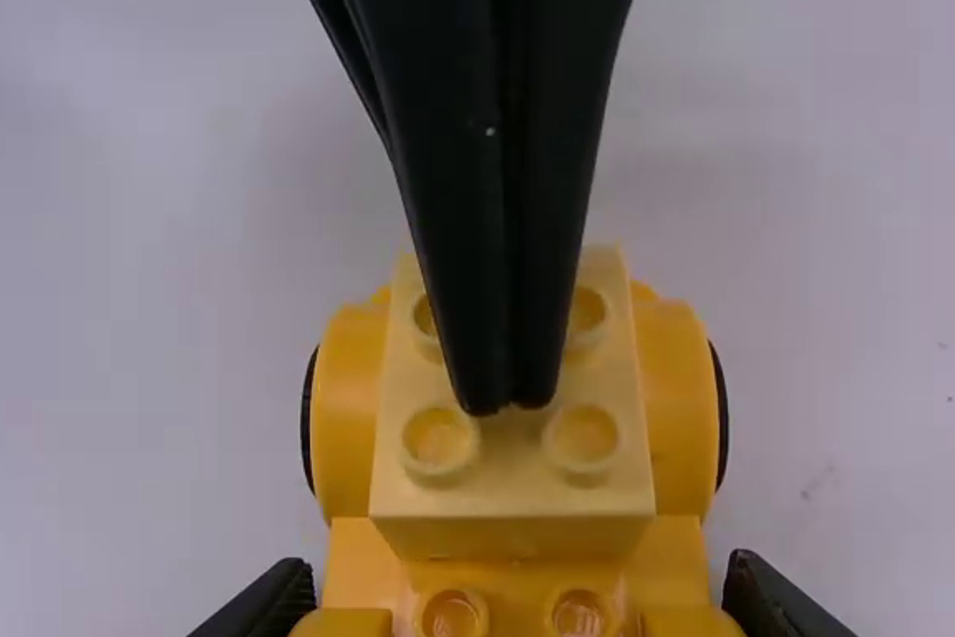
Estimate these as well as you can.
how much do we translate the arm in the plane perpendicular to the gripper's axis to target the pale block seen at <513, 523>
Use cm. 0.0 centimeters left / 2.5 centimeters up
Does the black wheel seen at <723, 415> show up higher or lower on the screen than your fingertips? higher
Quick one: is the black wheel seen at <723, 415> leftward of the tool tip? no
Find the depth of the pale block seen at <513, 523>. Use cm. 7.1 centimeters
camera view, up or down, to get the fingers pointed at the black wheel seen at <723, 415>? up
